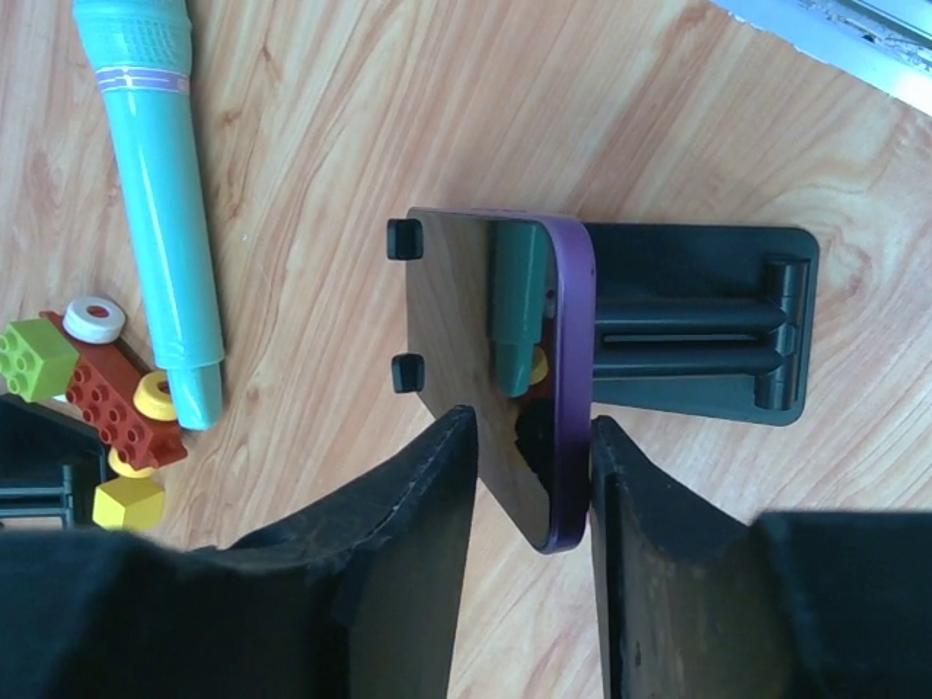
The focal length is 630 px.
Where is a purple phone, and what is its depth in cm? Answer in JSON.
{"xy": [536, 418], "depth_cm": 12.7}
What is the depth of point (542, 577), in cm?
28.3
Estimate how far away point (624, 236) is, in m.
0.230
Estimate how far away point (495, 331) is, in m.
0.147
